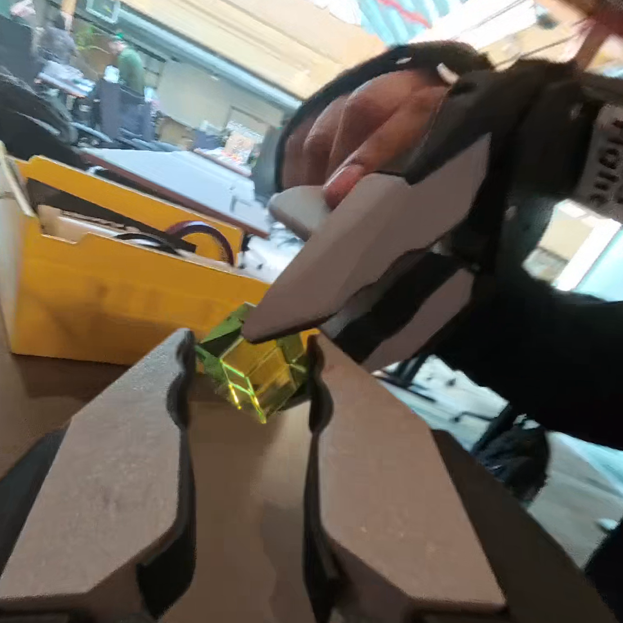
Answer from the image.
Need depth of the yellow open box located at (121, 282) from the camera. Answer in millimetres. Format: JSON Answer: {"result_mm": 308}
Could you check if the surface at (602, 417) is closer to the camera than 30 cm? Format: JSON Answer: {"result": false}
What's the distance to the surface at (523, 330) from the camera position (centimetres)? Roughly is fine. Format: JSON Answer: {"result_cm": 39}
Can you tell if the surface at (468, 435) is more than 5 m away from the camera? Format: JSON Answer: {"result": false}
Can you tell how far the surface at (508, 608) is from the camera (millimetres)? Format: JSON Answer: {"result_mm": 60}
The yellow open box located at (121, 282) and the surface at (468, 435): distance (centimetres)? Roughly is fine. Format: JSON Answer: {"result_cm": 314}
